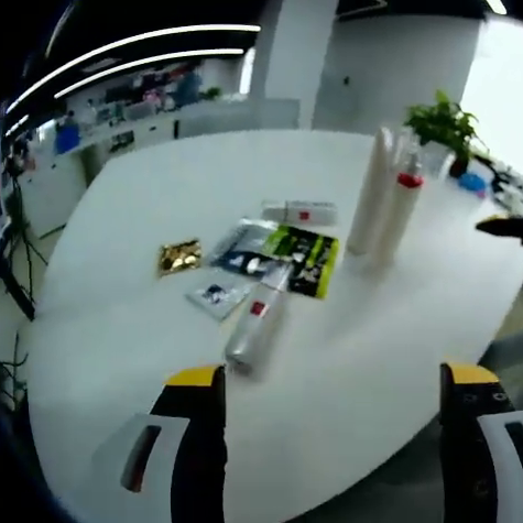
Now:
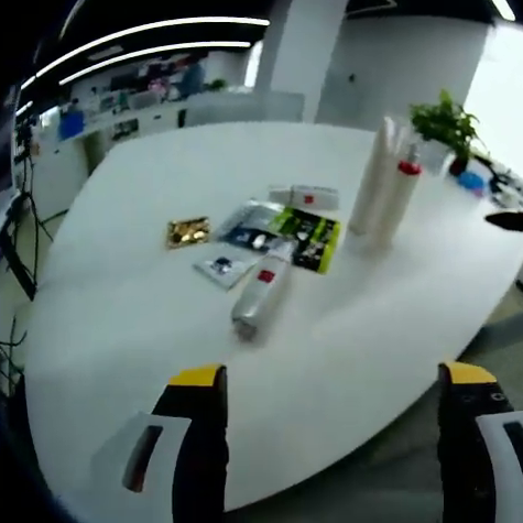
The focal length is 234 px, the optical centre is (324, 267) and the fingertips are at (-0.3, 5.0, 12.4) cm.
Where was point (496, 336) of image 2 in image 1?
[503, 354]
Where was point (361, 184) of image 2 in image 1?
[359, 201]
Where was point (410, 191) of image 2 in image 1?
[411, 205]
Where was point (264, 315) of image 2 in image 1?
[258, 351]
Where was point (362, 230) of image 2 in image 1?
[362, 250]
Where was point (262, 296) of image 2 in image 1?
[254, 331]
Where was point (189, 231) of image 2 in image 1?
[181, 256]
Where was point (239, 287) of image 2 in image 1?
[232, 320]
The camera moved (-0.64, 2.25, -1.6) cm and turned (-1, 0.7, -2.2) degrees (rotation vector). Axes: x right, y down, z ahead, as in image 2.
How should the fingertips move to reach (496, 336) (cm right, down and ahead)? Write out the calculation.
In image 1: (503, 354)
Lens distortion: too large to triangulate
Depth by eye ~ 24.4 cm
Right of the camera ~ 23.1 cm
Down from the camera ~ 9.3 cm
Offset = (right, down, depth) - fingertips = (23.1, 9.3, 24.4) - (-0.3, 5.0, 12.4) = (23.4, 4.3, 12.0) cm
Between the fingers? no
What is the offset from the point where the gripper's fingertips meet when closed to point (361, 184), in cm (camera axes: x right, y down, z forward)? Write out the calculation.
In image 1: (359, 201)
Lens distortion: too large to triangulate
Depth by eye ~ 26.2 cm
Right of the camera ~ 4.3 cm
Down from the camera ~ -9.8 cm
Offset = (right, down, depth) - fingertips = (4.3, -9.8, 26.2) - (-0.3, 5.0, 12.4) = (4.6, -14.8, 13.8) cm
Between the fingers? no
